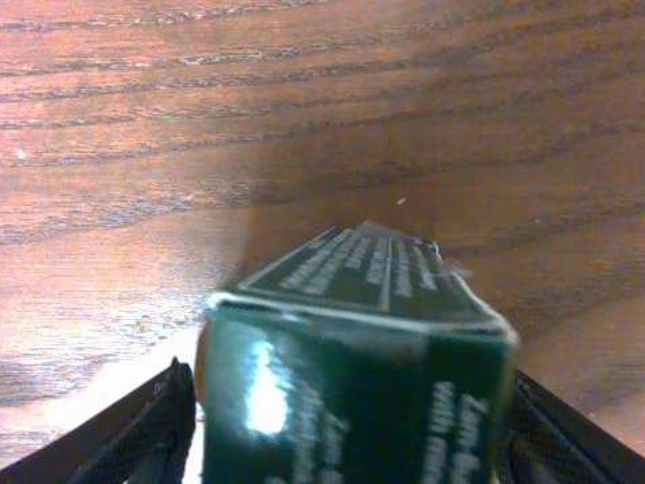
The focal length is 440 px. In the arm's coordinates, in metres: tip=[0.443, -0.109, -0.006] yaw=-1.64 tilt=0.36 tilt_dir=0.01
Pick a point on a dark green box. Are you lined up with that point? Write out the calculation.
Dark green box: at (359, 374)
Where the gripper would land: (340, 400)
Gap right in the image ≈ 0.003 m
Gap up in the image ≈ 0.013 m
Image right, in the arm's axes = (cos(yaw), sin(yaw)) = (cos(-1.64), sin(-1.64)) = (-0.069, -0.998)
Image up, in the arm's axes = (-sin(yaw), cos(yaw)) = (0.998, -0.069)
Move = gap right × image right + gap up × image up = 0.003 × (-0.069, -0.998) + 0.013 × (0.998, -0.069) = (0.013, -0.004) m
New position = tip + move = (0.443, -0.109) + (0.013, -0.004) = (0.456, -0.113) m
Length of the move = √(0.013² + (-0.004)²) = 0.014 m
Lined up (within 0.02 m)? 0.014 < 0.02, so yes
